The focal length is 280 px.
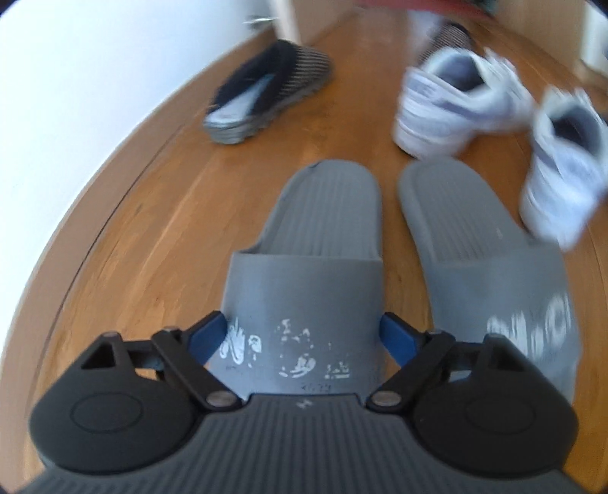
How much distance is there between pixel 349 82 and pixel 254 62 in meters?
0.147

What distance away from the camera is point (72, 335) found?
22.1cm

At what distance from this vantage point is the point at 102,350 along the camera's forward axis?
75 millimetres

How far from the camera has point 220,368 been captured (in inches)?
5.29

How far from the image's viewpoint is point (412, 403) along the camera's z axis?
0.205ft

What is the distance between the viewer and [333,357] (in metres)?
0.126

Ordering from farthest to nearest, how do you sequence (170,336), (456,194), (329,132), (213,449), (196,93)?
(196,93), (329,132), (456,194), (170,336), (213,449)

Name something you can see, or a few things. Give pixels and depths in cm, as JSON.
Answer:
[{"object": "wooden floor", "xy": [160, 213], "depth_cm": 28.6}]

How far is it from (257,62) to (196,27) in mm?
204

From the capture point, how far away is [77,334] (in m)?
0.220

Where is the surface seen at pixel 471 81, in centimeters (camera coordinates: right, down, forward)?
(16.5, -17.0, 20.6)

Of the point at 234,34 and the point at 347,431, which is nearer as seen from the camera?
the point at 347,431

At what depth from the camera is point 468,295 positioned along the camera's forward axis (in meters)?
0.141

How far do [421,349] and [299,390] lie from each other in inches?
2.67

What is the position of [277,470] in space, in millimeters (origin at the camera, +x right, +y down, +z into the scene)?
(-5, 40, 41)

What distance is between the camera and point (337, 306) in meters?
0.130

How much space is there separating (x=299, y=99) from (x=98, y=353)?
379 millimetres

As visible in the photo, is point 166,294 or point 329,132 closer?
point 166,294
